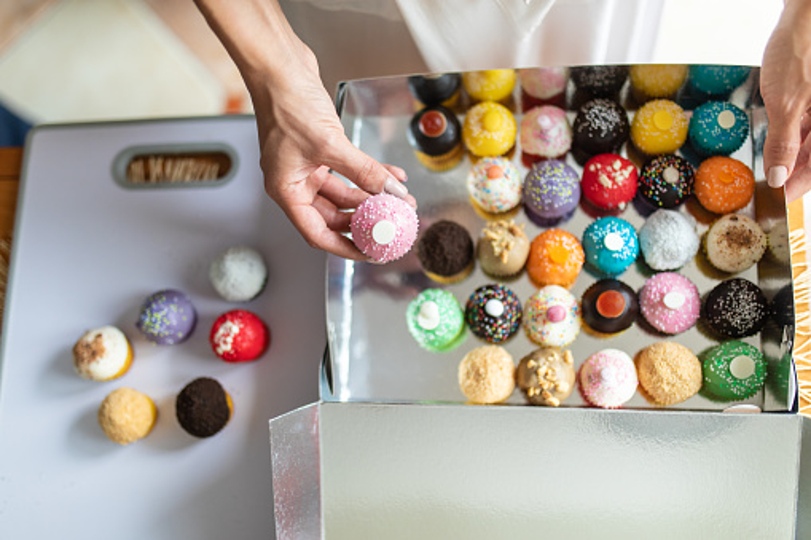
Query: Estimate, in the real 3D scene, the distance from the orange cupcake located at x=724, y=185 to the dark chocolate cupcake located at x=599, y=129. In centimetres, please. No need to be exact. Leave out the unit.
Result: 9
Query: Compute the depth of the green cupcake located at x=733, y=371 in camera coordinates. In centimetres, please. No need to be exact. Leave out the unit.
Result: 59
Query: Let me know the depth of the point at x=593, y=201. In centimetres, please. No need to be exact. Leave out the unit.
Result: 65
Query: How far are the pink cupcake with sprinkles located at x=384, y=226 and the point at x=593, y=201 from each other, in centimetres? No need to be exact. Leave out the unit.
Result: 16
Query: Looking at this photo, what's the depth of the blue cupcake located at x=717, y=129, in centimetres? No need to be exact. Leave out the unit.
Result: 63
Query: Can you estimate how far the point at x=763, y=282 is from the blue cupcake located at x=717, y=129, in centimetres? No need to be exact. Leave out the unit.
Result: 11
